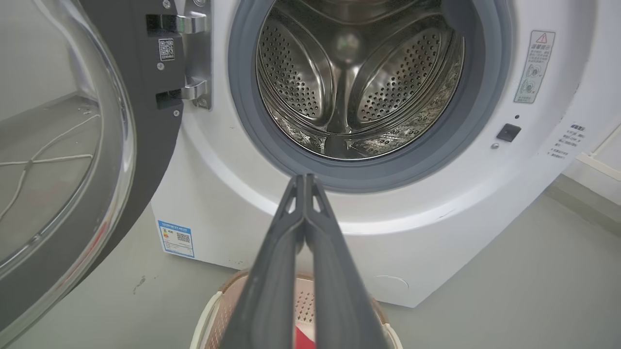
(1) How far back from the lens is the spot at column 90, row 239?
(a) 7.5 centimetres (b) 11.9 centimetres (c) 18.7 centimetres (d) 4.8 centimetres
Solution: c
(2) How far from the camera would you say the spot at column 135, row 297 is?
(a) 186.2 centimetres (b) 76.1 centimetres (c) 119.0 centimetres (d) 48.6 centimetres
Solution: d
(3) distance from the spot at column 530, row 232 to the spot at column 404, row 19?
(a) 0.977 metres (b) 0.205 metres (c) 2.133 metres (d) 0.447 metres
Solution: a
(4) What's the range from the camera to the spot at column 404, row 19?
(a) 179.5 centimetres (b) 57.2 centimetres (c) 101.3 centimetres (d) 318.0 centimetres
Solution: b
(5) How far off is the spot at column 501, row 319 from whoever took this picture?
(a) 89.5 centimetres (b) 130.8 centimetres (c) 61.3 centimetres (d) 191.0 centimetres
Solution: c
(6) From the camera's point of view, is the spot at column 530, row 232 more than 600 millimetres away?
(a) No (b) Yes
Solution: b
